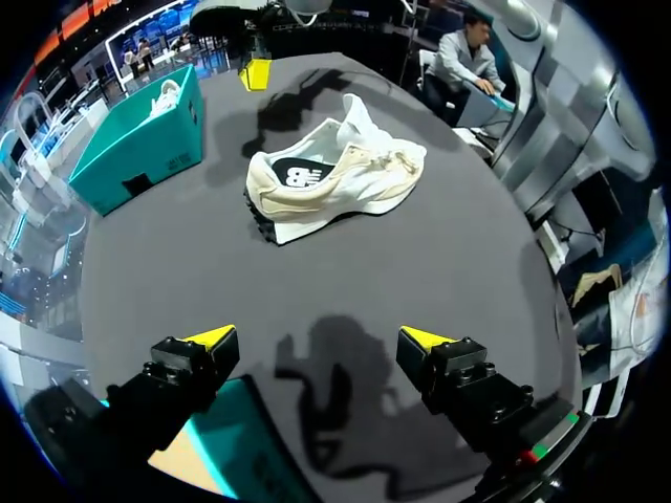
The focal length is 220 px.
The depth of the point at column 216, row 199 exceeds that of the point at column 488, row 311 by 0.063 m.
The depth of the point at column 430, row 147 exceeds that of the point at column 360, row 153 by 0.178 m.
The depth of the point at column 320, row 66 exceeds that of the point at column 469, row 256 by 0.306 m.
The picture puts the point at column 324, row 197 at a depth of 0.252 m.
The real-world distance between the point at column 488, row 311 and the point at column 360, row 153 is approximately 0.295 m.
